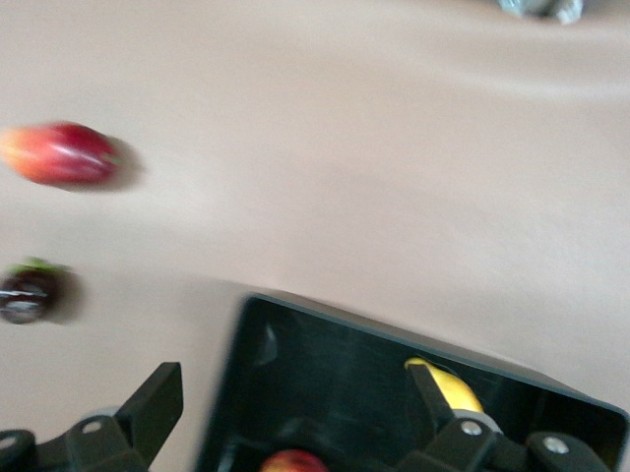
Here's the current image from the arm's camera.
The spot at 520,447 vs the spot at 158,105, which is nearer the lens? Tell me briefly.
That's the spot at 520,447.
At what distance from the camera does the spot at 603,133 appear? Tell me briefly.
38.7 centimetres or so.
Based on this photo, what's the distance between the spot at 158,105 and the spot at 318,120? Tell me briefly.
It comes to 17.9 centimetres.
What's the camera depth reading for the spot at 139,356? Tell me briefly.
About 42.2 centimetres from the camera.
